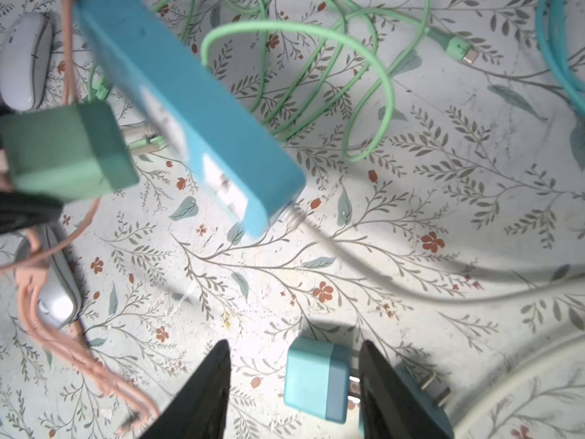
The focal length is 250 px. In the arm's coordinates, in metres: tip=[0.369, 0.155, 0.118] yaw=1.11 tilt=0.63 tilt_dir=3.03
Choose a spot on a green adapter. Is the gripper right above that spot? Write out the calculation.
Green adapter: pixel (67, 154)
Spot straight below the gripper: (331, 300)
Error right in the image ≈ -0.095 m
Error up in the image ≈ 0.075 m
Image right, in the arm's axes = (cos(yaw), sin(yaw)) = (cos(1.11), sin(1.11)) = (0.445, 0.896)
Image up, in the arm's axes = (-sin(yaw), cos(yaw)) = (-0.896, 0.445)
Move = error right · image right + error up · image up = -0.095 · (0.445, 0.896) + 0.075 · (-0.896, 0.445) = (-0.109, -0.052) m
Target = tip + move = (0.369, 0.155) + (-0.109, -0.052) = (0.260, 0.103) m
Distance to move = √((-0.109)² + (-0.052)²) = 0.121 m
Lined up (within 0.02 m)? 0.121 ≥ 0.02, so no
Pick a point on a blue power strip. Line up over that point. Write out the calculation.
Blue power strip: pixel (233, 154)
Spot straight below the gripper: (331, 300)
Error right in the image ≈ -0.031 m
Error up in the image ≈ 0.078 m
Image right, in the arm's axes = (cos(yaw), sin(yaw)) = (cos(1.11), sin(1.11)) = (0.445, 0.896)
Image up, in the arm's axes = (-sin(yaw), cos(yaw)) = (-0.896, 0.445)
Move = error right · image right + error up · image up = -0.031 · (0.445, 0.896) + 0.078 · (-0.896, 0.445) = (-0.084, 0.007) m
Target = tip + move = (0.369, 0.155) + (-0.084, 0.007) = (0.285, 0.162) m
Distance to move = √((-0.084)² + 0.007²) = 0.084 m
Lined up to begin with (within 0.02 m)? 0.084 ≥ 0.02, so no
